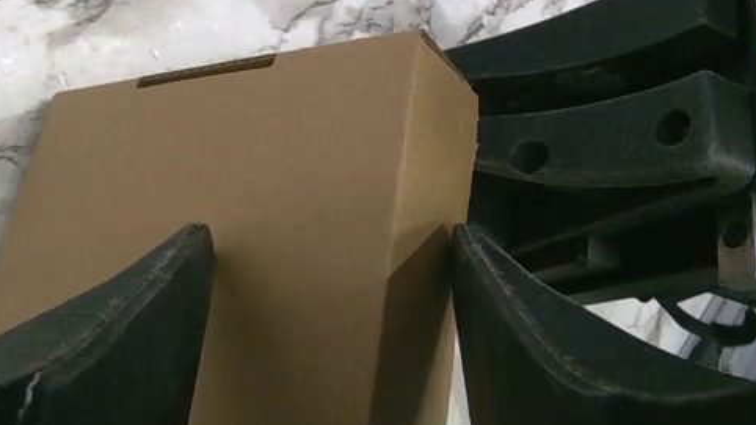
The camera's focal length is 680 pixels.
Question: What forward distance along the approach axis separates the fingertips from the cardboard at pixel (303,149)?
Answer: roughly 1.6 cm

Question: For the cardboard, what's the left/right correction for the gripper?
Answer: left 0.6 cm

